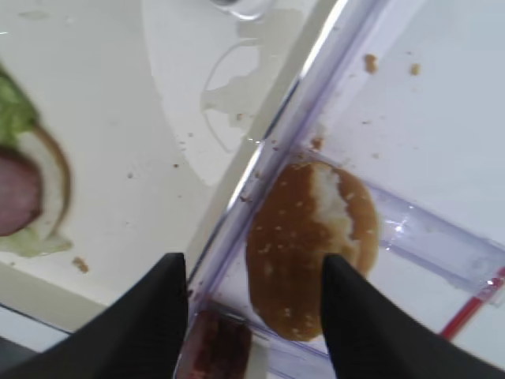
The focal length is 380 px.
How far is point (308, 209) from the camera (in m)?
0.164
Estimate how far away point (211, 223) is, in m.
0.251
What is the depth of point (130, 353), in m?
0.077
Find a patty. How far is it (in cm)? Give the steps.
Pixel: (20, 175)
Opposite edges: (20, 155), (20, 229)
Span in pixels = 229 - 155 = 74 px
True span ≈ 4.4 cm
Distance from the camera = focal length · true span / span in pixels = 380 · 4.4 / 74 = 22.6 cm
